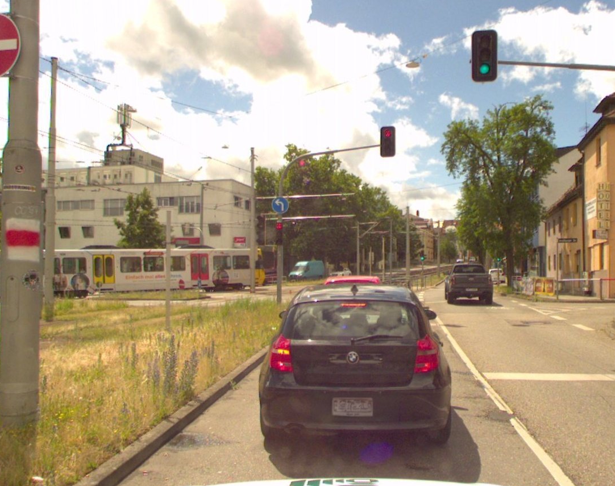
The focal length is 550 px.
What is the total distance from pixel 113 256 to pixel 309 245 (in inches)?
1651

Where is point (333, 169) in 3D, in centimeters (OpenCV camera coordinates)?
(357, -985, 7630)

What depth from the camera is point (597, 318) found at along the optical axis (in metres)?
16.9

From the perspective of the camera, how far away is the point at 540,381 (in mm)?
7447

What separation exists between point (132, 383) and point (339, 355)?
11.1 ft

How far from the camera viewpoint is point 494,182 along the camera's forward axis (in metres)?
36.3

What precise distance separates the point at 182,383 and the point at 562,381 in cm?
506

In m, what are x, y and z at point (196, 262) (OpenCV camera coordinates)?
(-8.67, 1.62, 43.62)

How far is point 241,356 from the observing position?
9.12 metres

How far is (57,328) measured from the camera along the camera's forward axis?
15.5m

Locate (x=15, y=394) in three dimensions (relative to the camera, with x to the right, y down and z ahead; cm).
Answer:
(-260, 134, 494)

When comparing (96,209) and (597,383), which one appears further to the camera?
(96,209)

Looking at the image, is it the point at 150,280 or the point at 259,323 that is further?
the point at 150,280

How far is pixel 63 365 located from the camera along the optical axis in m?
8.09

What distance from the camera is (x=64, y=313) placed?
20.9 metres

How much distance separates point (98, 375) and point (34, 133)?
321cm

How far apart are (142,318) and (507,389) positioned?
14.2 meters

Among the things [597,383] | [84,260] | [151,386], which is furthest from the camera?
[84,260]

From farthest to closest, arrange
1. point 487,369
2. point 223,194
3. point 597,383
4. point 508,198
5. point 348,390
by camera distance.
point 223,194, point 508,198, point 487,369, point 597,383, point 348,390

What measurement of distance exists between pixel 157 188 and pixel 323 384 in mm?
71587

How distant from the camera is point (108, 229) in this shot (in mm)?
74644

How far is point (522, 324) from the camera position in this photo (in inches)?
605

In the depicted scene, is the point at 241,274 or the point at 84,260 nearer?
the point at 84,260
